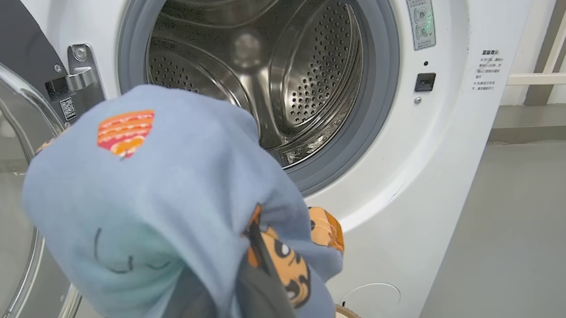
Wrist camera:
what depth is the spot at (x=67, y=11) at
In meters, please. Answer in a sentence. The camera sees the spot at (x=67, y=11) at a depth of 0.301m.
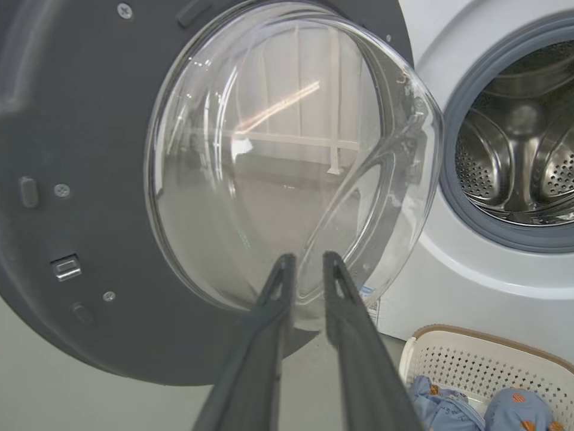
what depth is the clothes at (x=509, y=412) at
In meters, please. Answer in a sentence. The camera sees the clothes at (x=509, y=412) at a depth of 0.415m.
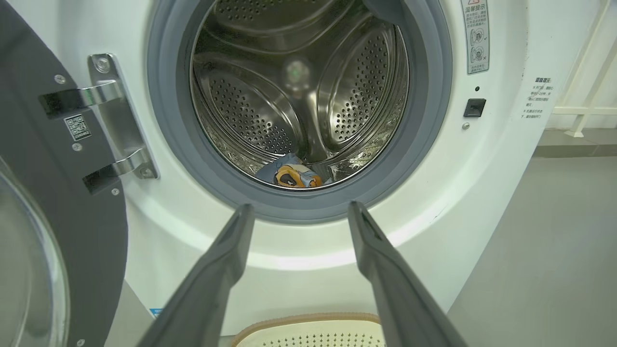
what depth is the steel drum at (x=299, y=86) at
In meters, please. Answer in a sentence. The camera sees the steel drum at (x=299, y=86) at a depth of 0.555m.
